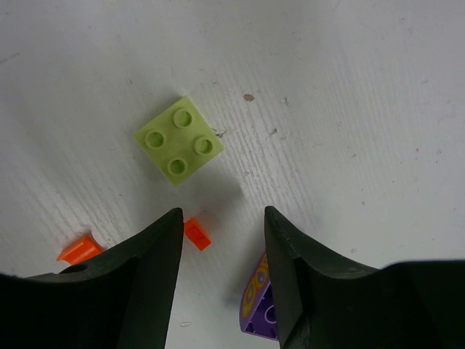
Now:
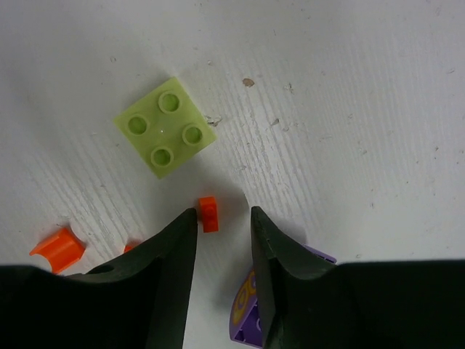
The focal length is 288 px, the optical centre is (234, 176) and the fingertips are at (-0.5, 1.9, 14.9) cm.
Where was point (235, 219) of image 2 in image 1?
[241, 221]
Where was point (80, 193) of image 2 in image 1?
[100, 202]
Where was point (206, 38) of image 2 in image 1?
[211, 61]
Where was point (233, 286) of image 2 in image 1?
[242, 282]
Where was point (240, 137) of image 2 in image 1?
[243, 146]
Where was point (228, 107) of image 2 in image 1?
[231, 120]
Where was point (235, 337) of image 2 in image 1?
[246, 329]
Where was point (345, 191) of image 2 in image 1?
[338, 192]
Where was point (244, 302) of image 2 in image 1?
[252, 297]
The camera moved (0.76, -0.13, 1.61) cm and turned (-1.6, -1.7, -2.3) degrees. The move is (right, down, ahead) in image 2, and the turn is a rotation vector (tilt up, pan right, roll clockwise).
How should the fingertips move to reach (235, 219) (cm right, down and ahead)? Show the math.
In image 1: (241, 221)
Lens distortion: small
Without the rotation = (241, 221) rotated by (1.6, 1.7, 2.3) degrees = (248, 213)
Shift in x = 248 - 235 = 13 px
Pixels from centre = 248 - 234 = 14 px
Depth = (focal length * move right - pixels from centre * move ahead) / shift = (288 * 0.76 - 14 * 1.61) / 13 = (218.88 - 22.54) / 13 = 196.34 / 13 = 15.1 cm
Right of the camera = (x - centre x) * depth / focal length = (235 - 234) * 15.1 / 288 = 0.1 cm
Down from the camera = (y - centre y) * depth / focal length = (219 - 176) * 15.1 / 288 = 2.3 cm
Offset = (right, down, depth) - fingertips = (0.1, 2.3, 15.1) - (-0.5, 1.9, 14.9) = (0.6, 0.4, 0.2) cm
Between the fingers? yes
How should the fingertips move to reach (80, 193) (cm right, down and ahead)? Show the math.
In image 1: (100, 202)
Lens distortion: small
Without the rotation = (100, 202) rotated by (1.6, 1.7, 2.3) degrees = (110, 188)
Shift in x = 110 - 80 = 30 px
Pixels from centre = 110 - 234 = -124 px
Depth = (focal length * move right - pixels from centre * move ahead) / shift = (288 * 0.76 - (-124) * 1.61) / 30 = (218.88 - (-199.64)) / 30 = 418.52 / 30 = 14.0 cm
Right of the camera = (x - centre x) * depth / focal length = (80 - 234) * 14.0 / 288 = -7.5 cm
Down from the camera = (y - centre y) * depth / focal length = (193 - 176) * 14.0 / 288 = 0.8 cm
Offset = (right, down, depth) - fingertips = (-7.5, 0.8, 14.0) - (-0.5, 1.9, 14.9) = (-7.0, -1.1, -0.9) cm
Between the fingers? no
